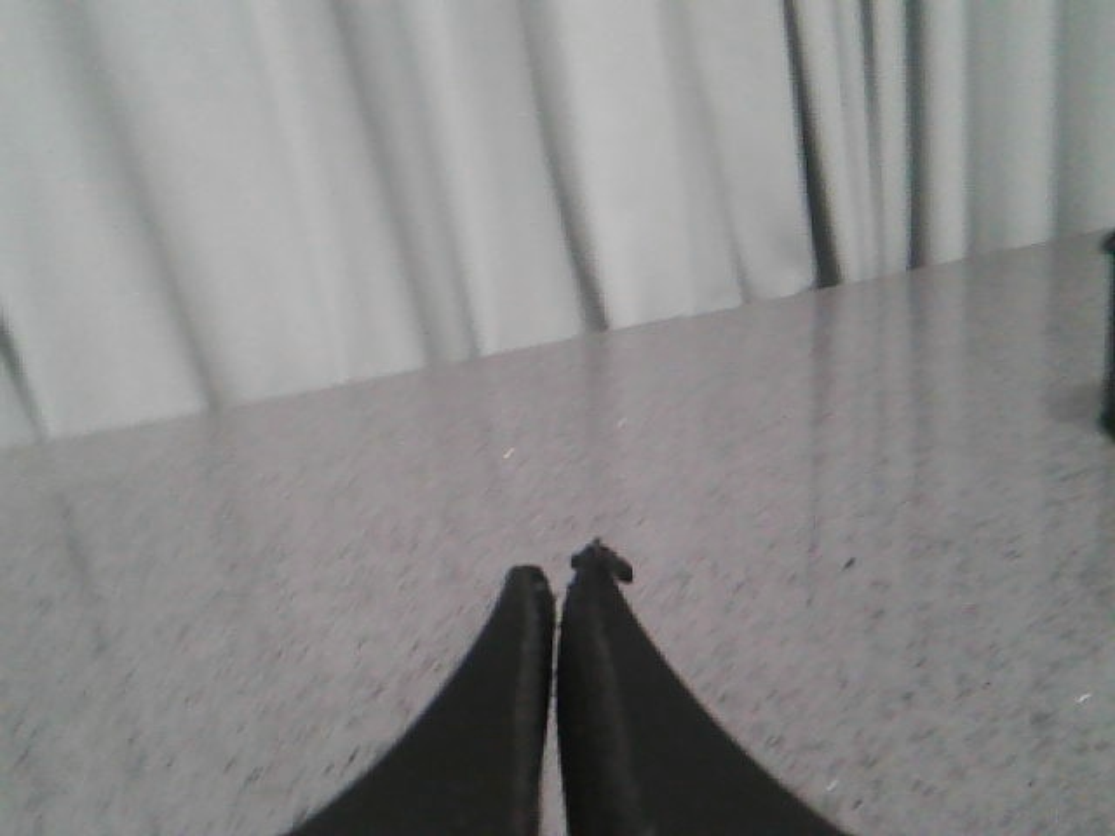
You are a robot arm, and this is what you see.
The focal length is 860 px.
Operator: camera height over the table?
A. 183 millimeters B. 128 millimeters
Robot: A
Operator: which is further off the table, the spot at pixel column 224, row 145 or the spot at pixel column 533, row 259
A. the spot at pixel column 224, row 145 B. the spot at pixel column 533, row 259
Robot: A
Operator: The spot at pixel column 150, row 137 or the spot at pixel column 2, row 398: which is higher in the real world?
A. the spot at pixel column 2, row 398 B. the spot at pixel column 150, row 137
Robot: B
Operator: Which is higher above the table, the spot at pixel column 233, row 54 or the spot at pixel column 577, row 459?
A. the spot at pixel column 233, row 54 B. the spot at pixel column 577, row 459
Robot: A
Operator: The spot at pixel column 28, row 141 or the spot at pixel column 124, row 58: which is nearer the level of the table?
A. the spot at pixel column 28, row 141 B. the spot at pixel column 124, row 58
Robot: A
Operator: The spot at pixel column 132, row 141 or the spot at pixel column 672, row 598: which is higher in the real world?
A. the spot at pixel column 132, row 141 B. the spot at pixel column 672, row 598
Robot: A
